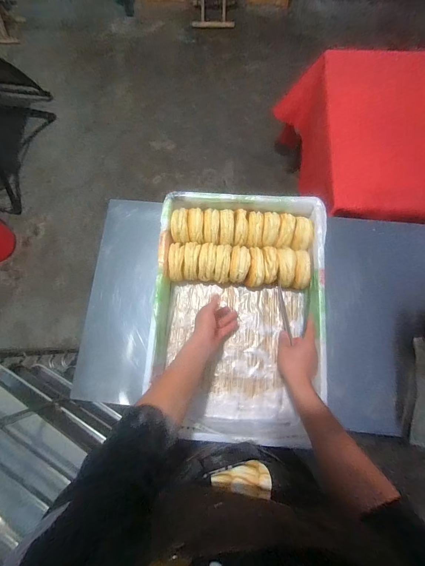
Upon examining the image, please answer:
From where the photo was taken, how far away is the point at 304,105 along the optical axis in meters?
1.233

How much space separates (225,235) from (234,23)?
230.7 cm

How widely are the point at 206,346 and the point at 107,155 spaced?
5.770ft

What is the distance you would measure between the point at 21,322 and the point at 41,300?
0.645 ft

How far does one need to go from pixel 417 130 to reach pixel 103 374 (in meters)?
1.359

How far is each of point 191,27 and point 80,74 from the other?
36.80 inches

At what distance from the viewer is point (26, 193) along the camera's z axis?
5.964 ft

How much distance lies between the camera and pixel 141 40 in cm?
205.5

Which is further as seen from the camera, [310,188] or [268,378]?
[310,188]

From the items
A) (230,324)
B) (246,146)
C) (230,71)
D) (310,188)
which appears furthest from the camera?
(230,71)

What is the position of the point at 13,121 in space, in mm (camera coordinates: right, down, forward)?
(-1365, -1107, 1834)

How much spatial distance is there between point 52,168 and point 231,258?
1.758m

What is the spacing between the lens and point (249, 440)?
577mm

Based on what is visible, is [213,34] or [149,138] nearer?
[149,138]

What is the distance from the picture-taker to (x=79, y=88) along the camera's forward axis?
196.5 cm

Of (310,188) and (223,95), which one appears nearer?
(310,188)

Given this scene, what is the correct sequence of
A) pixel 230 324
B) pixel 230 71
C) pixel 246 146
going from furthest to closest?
pixel 230 71
pixel 246 146
pixel 230 324

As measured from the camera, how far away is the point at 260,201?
71.9 centimetres

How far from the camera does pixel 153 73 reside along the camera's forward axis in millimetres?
2006

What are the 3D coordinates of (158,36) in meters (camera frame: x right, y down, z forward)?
(-0.413, -1.896, 2.054)

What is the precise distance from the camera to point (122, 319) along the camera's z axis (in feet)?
2.539

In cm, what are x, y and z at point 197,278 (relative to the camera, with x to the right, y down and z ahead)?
(-4.1, -1.3, 72.2)

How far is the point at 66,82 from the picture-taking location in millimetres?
1972
